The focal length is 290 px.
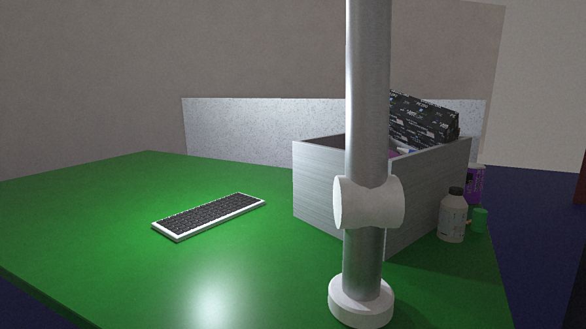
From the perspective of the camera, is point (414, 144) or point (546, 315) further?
point (546, 315)

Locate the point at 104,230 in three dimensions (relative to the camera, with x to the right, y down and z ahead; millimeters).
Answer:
(-497, 175, 761)

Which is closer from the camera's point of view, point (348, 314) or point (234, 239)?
point (348, 314)

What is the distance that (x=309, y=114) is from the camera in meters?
1.557

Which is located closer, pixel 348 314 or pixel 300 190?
pixel 348 314

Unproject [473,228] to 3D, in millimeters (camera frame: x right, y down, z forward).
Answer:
(457, 162, 732)

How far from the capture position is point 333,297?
0.461 metres

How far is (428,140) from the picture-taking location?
75.6 cm

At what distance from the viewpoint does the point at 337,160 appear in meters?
0.663

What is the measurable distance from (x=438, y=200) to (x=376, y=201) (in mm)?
422

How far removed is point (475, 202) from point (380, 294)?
0.603 meters

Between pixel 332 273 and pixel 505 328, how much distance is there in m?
0.281

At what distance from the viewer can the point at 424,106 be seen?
2.368ft

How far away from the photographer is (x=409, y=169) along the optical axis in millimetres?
606

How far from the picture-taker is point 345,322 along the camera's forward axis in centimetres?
44.5

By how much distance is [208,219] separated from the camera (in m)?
0.783

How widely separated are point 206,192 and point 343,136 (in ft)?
1.699
